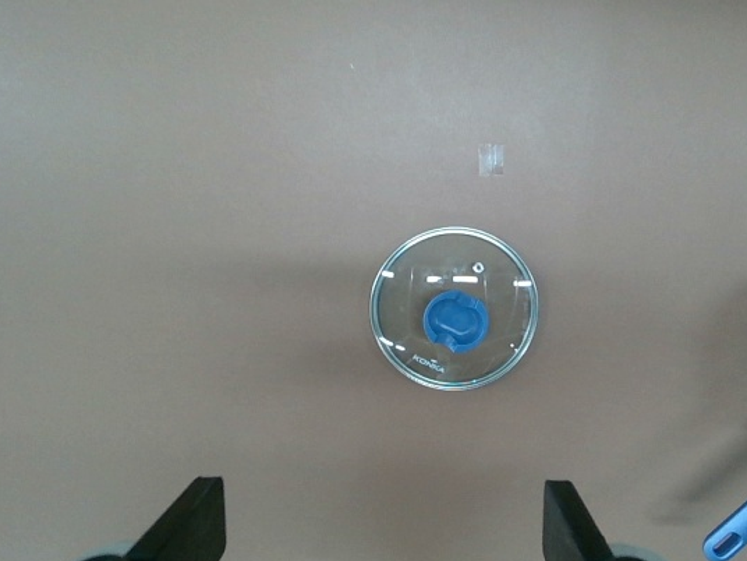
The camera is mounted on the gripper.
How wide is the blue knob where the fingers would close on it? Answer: 62 mm.
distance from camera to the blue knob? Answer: 508 mm.
